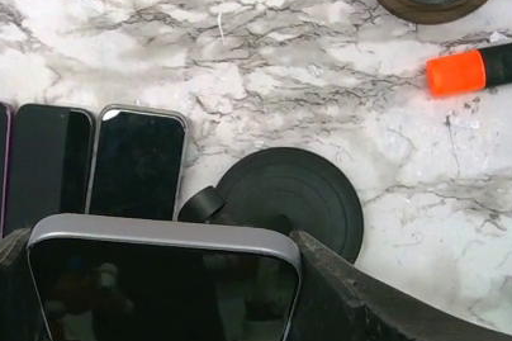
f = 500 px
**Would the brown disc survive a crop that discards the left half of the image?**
yes

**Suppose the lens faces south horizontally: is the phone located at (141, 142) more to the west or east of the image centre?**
east

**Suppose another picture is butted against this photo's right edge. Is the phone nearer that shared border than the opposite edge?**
no

